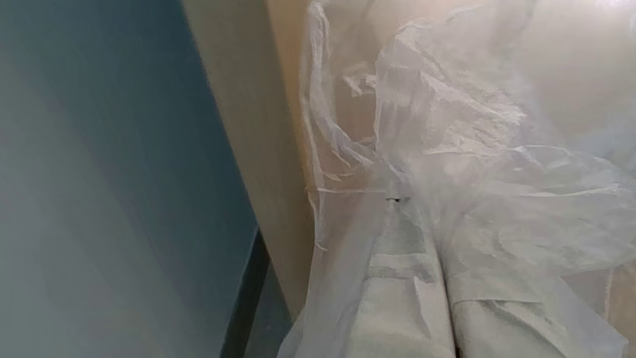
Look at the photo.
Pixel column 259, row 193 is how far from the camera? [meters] Close to 0.448 meters.
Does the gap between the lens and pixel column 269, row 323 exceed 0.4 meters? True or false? true
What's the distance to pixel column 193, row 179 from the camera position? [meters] Close to 0.701 meters.
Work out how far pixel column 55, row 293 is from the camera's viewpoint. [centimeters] The camera is 44.6 centimeters from pixel column 55, row 293.
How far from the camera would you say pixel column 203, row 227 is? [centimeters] I'd say 72.9 centimeters.
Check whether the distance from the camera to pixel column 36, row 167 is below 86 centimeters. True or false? true
